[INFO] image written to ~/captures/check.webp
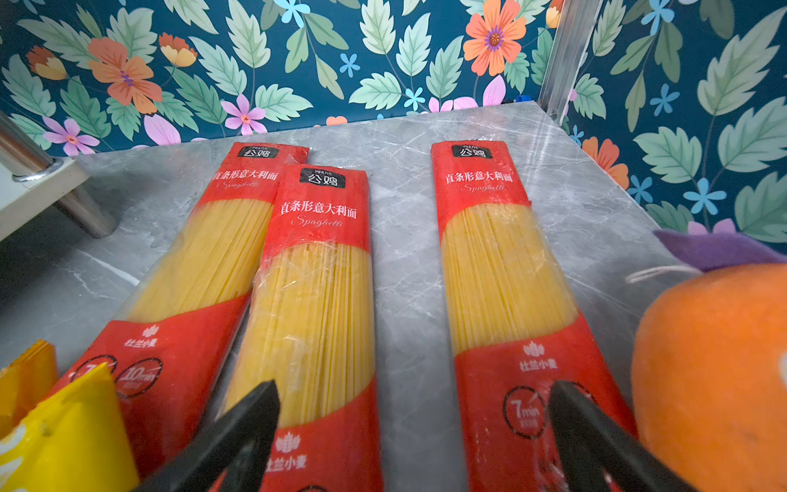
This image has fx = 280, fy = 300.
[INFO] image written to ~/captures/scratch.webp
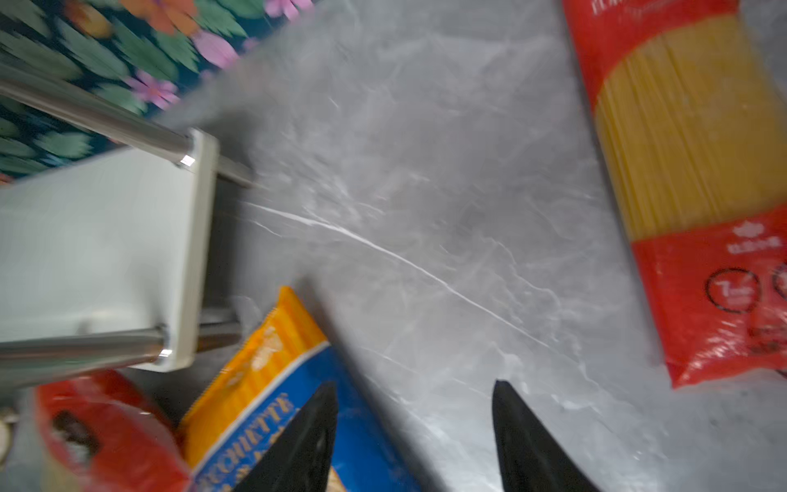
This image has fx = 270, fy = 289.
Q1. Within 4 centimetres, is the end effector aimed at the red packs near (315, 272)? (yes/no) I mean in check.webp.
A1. No

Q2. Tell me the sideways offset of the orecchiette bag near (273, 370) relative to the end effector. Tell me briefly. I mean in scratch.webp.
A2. Maybe 10.3 centimetres to the left.

